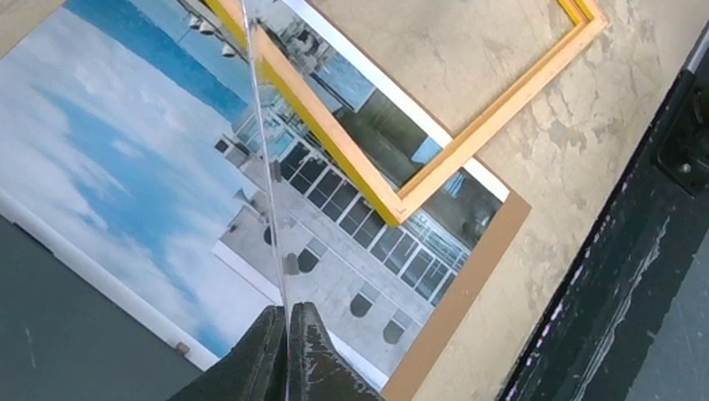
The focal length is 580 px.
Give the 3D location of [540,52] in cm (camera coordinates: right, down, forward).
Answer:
(19.0, -15.2, 61.4)

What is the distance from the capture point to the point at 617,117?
63.9 centimetres

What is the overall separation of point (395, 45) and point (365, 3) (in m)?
0.05

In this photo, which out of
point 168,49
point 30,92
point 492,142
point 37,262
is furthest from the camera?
point 492,142

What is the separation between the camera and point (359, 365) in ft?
1.59

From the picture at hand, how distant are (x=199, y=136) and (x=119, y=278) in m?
0.13

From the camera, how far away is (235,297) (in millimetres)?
456

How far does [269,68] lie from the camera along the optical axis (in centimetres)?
48.5

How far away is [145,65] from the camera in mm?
458

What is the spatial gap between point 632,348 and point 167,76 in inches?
20.05

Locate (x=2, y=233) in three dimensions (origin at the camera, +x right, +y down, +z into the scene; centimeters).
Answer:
(-23.2, 2.2, 36.8)

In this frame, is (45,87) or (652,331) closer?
(45,87)

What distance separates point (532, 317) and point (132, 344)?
1.197ft

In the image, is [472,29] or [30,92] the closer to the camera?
[30,92]

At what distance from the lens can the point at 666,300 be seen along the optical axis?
61.4cm

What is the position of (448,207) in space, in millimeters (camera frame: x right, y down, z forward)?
(85, 7, 540)

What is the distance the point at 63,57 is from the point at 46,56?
11mm

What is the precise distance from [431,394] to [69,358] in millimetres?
298

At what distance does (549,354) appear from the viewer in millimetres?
557

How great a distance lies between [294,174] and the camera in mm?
491

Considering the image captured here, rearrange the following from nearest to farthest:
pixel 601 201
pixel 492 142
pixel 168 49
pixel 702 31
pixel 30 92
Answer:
1. pixel 30 92
2. pixel 168 49
3. pixel 492 142
4. pixel 601 201
5. pixel 702 31

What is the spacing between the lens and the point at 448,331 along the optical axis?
520 mm

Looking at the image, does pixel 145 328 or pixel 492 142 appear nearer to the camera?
pixel 145 328
